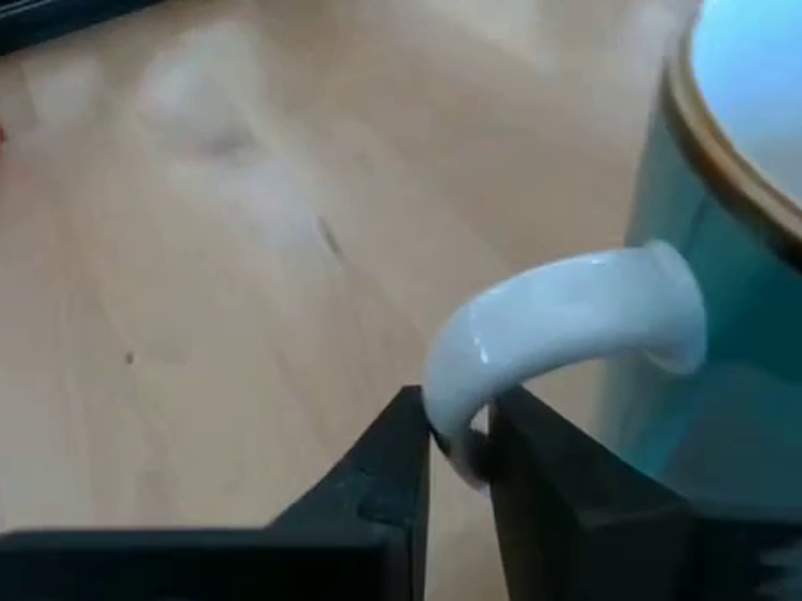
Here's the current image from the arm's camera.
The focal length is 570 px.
Splitting the picture with one vertical line so the pale mint-blue mug and the white handle land on different sides, which side gets the white handle: left or right? left
Imagine looking back at the camera from the far side of the scene. Would the white handle be on your left or right compared to the pale mint-blue mug? right
